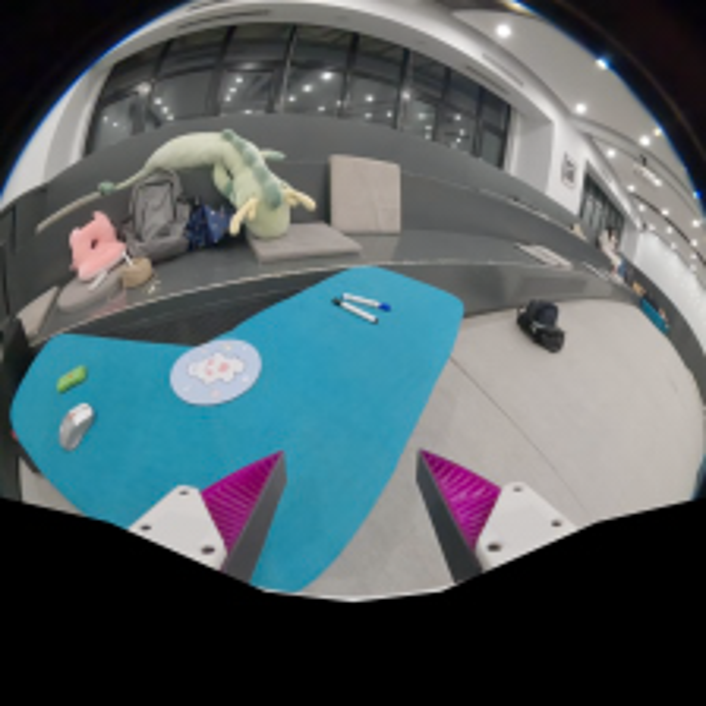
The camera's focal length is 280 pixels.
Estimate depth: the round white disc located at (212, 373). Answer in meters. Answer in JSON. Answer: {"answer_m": 0.50}
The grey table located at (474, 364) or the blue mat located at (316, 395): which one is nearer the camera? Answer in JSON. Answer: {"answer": "blue mat"}
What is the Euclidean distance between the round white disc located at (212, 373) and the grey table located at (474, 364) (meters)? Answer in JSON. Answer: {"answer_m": 1.29}
